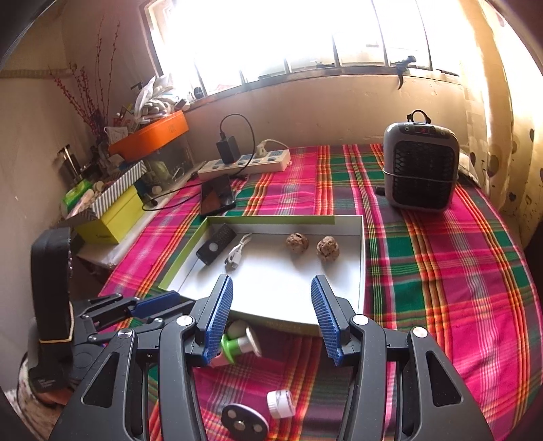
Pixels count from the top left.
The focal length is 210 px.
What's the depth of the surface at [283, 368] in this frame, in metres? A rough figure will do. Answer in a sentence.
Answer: The surface at [283, 368] has a depth from the camera of 0.17 m.
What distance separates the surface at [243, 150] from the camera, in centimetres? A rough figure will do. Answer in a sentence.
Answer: In camera coordinates, the surface at [243, 150] has a depth of 65 cm.
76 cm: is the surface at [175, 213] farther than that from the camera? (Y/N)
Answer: N.
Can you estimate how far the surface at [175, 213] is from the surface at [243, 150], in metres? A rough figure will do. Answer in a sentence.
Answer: The distance separating the surface at [243, 150] and the surface at [175, 213] is roughly 0.32 m.
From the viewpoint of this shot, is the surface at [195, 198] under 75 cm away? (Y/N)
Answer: Y.
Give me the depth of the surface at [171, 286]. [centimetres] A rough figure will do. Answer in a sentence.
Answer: Relative to the camera, the surface at [171, 286] sits at a depth of 26 cm.
